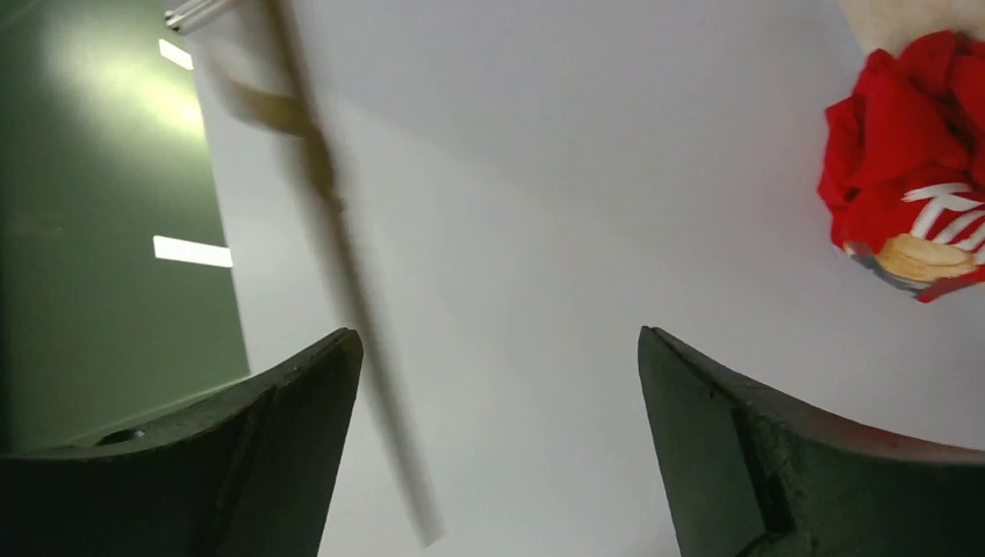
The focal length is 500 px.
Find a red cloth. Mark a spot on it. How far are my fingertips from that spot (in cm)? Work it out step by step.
Where the fingertips would meet: pixel (500, 344), depth: about 14.9 cm
Red cloth: pixel (907, 122), depth: about 38.5 cm
Forward = object depth - fingertip depth = 38.5 - 14.9 = 23.6 cm
Right of the fingertips: about 31.6 cm
Down from the fingertips: about -14.1 cm
Straight-line distance = sqrt(forward^2 + right^2 + down^2) = sqrt(23.6^2 + 31.6^2 + (-14.1)^2) = 41.9 cm
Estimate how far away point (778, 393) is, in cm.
9.6
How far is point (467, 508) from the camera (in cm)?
65.5
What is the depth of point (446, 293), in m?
0.693
